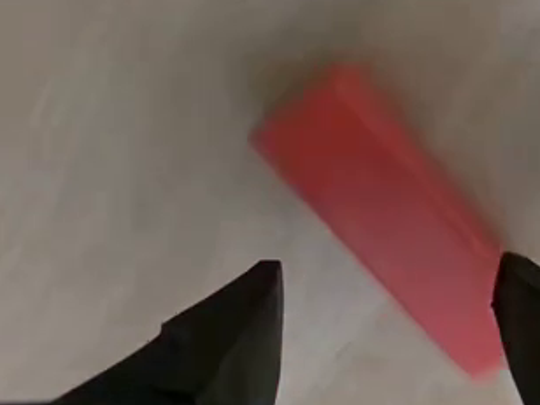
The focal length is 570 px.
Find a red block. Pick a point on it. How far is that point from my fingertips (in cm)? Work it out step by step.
Where the fingertips would meet: at (387, 279), depth ~ 10.9 cm
Red block: at (333, 139), depth ~ 11.4 cm
Forward = object depth - fingertip depth = 11.4 - 10.9 = 0.5 cm
Right of the fingertips ~ -1.0 cm
Down from the fingertips ~ -2.7 cm
Straight-line distance = sqrt(forward**2 + right**2 + down**2) = sqrt(0.5**2 + (-1.0)**2 + (-2.7)**2) = 2.9 cm
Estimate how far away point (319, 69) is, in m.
0.118
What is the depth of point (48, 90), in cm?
12.2
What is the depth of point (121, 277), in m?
0.140
